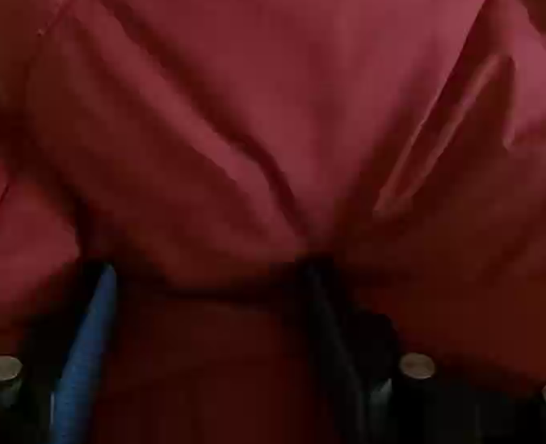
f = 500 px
Where along the depth axis is point x=359, y=377, counting from the camera? Answer: around 7.9 cm
Where along the depth axis is point x=376, y=436, counting from the camera? Answer: around 7.1 cm
Where along the depth axis is point x=73, y=370, counting from the camera? Answer: around 7.9 cm
Where along the depth axis is point x=335, y=362, counting from the camera? Answer: around 8.7 cm
